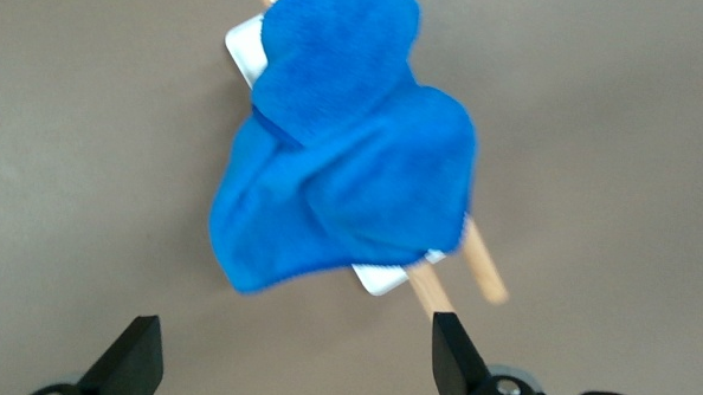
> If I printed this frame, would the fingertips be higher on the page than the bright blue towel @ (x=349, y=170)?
no
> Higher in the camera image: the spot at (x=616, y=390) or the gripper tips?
the gripper tips
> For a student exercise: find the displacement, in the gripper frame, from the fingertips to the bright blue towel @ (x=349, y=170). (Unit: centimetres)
2.1 to the right, 4.6 up, 6.9 forward
